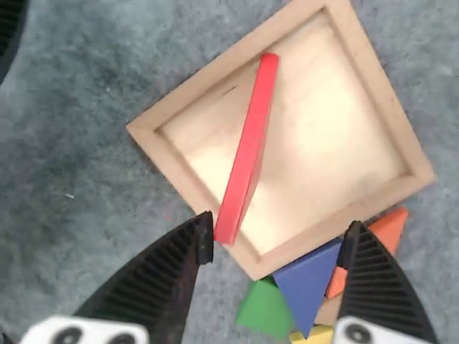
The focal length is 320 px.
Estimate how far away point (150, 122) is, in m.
0.17
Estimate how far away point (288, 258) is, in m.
0.20
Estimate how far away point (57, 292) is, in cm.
21.4
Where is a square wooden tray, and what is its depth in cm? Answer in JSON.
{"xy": [381, 89], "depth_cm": 16.8}
